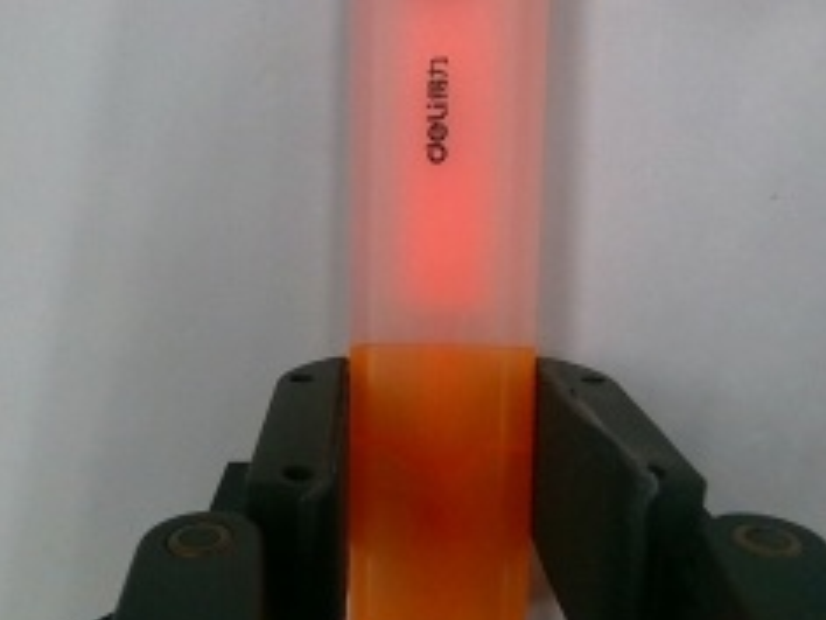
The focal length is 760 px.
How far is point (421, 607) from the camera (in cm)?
9.7
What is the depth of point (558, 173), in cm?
10.0
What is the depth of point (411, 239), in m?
0.090
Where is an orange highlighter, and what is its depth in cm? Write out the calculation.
Pixel: (446, 50)
Opposite edges: (351, 324), (533, 324)
Span in pixels = 533 - 351 = 182 px
Real span ≈ 2.2 cm
Distance = focal length × real span / span in pixels = 760 × 2.2 / 182 = 9.2 cm
